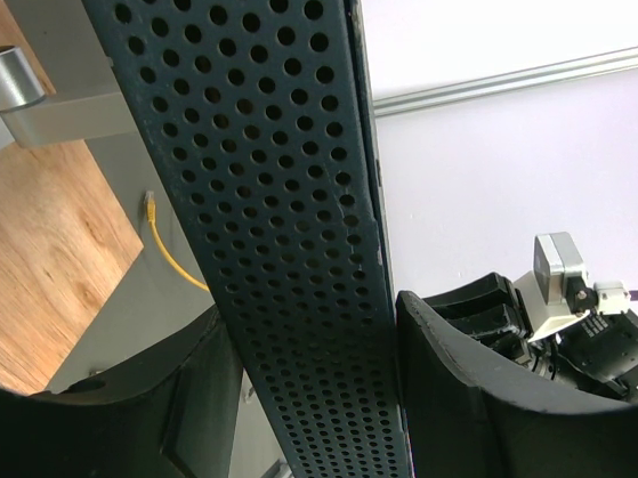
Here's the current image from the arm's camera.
The distance from the camera to pixel column 465, row 405 is 7.5 cm.
Along the depth axis, pixel column 603, row 395 lies beyond pixel column 118, row 21 by 29.0 cm.
The distance from pixel column 603, row 395 to pixel column 79, row 61 is 59.1 cm.
Relative to the camera, pixel column 66, row 97 sits at a depth of 30.6 cm.
